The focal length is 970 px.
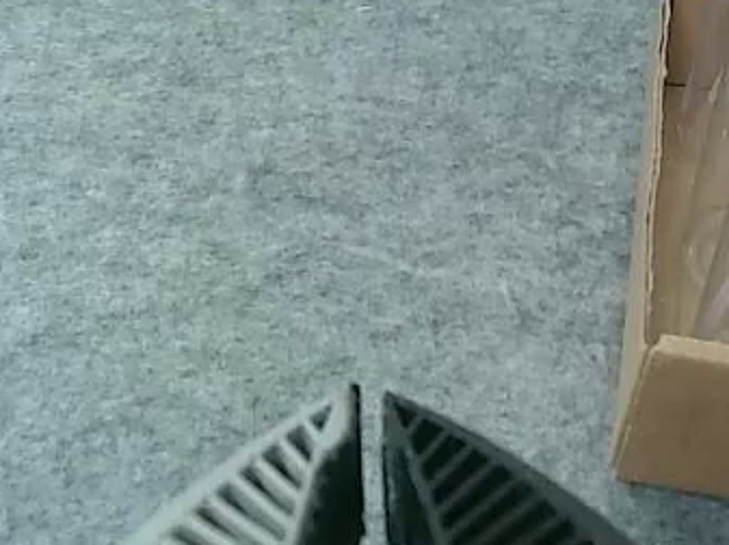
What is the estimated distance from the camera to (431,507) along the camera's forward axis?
108 mm

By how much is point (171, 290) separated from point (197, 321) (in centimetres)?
1.5

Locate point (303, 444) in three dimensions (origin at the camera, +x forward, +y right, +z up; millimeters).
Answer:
(123, -7, -21)

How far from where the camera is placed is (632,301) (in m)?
0.26

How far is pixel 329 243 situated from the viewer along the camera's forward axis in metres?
0.31

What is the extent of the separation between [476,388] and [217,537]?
0.570ft

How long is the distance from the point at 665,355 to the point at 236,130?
196mm

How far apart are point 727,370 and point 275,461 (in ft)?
0.38

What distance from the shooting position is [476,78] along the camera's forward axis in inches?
14.17

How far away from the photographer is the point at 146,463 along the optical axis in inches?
10.39

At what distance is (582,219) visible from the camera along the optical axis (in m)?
0.31

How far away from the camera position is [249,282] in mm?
301

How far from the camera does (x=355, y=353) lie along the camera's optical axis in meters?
0.28

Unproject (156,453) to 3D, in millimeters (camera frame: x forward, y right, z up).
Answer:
(266, -54, -48)

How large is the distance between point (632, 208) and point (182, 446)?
15.7cm

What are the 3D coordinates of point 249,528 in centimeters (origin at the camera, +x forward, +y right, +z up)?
(10.4, -1.2, -2.7)

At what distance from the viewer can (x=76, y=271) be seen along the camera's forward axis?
12.18 inches

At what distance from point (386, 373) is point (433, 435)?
0.15m

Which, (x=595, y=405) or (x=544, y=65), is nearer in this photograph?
(x=595, y=405)
